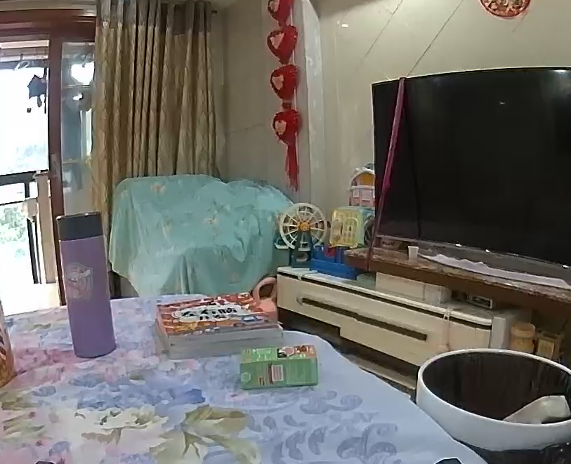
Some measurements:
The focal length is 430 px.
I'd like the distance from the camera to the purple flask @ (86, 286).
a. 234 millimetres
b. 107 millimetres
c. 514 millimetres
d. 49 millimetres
c
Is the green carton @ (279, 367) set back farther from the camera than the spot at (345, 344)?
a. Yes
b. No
b
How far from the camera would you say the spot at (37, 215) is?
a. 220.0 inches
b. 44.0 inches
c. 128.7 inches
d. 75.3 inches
c
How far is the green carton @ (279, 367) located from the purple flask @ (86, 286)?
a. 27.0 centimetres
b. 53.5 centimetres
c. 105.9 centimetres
a
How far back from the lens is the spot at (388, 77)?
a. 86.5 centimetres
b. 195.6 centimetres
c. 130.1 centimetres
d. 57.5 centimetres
b
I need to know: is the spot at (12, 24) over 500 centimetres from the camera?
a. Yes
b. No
b
